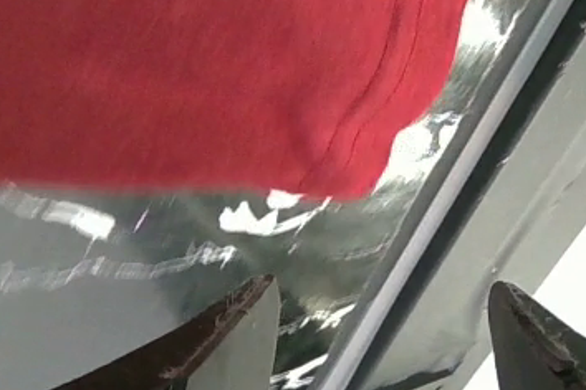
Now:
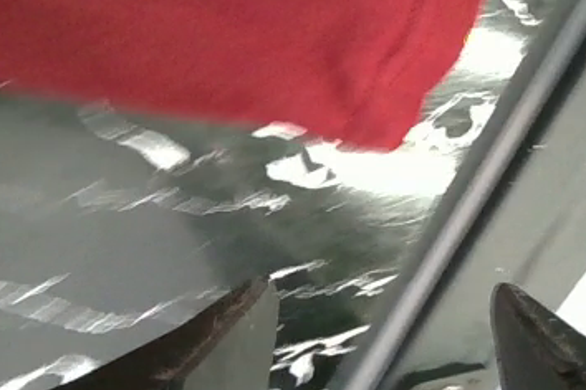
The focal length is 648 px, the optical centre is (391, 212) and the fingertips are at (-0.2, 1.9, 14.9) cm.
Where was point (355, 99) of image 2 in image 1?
[316, 152]
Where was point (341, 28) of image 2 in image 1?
[299, 79]
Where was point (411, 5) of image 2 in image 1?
[381, 48]
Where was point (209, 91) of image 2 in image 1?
[146, 160]
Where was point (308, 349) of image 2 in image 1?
[272, 384]
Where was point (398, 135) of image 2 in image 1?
[365, 182]
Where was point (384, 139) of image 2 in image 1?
[350, 188]
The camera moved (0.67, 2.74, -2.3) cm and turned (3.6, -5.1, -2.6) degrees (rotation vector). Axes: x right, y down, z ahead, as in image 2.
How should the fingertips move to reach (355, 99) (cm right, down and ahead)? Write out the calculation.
Match in image 1: (316, 152)
Lens distortion: small
With the camera's turn undone = (316, 152) rotated by (-3.6, 5.1, 2.6) degrees = (376, 191)
Shift in y = 191 - 99 = 92 px
Pixels from centre = 191 - 212 = -21 px
Depth = (focal length * move down - pixels from centre * move ahead) / shift = (648 * 2.74 - (-21) * (-2.3)) / 92 = (1775.52 - 48.3) / 92 = 1727.22 / 92 = 18.8 cm
Right of the camera = (x - centre x) * depth / focal length = (355 - 391) * 18.8 / 648 = -1.0 cm
Down from the camera = (y - centre y) * depth / focal length = (99 - 212) * 18.8 / 648 = -3.3 cm
From the fingertips = (right, down, depth) - fingertips = (-1.0, -3.3, 18.8) - (-0.2, 1.9, 14.9) = (-0.8, -5.2, 3.9) cm
Between the fingers? no
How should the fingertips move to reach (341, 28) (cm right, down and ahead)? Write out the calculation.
Match in image 1: (299, 79)
Lens distortion: small
With the camera's turn undone = (299, 79) rotated by (-3.6, 5.1, 2.6) degrees = (363, 119)
Shift in y = 119 - 28 = 91 px
Pixels from centre = 119 - 212 = -93 px
Depth = (focal length * move down - pixels from centre * move ahead) / shift = (648 * 2.74 - (-93) * (-2.3)) / 91 = (1775.52 - 213.9) / 91 = 1561.62 / 91 = 17.2 cm
Right of the camera = (x - centre x) * depth / focal length = (341 - 391) * 17.2 / 648 = -1.3 cm
Down from the camera = (y - centre y) * depth / focal length = (28 - 212) * 17.2 / 648 = -4.9 cm
From the fingertips = (right, down, depth) - fingertips = (-1.3, -4.9, 17.2) - (-0.2, 1.9, 14.9) = (-1.1, -6.8, 2.3) cm
Between the fingers? no
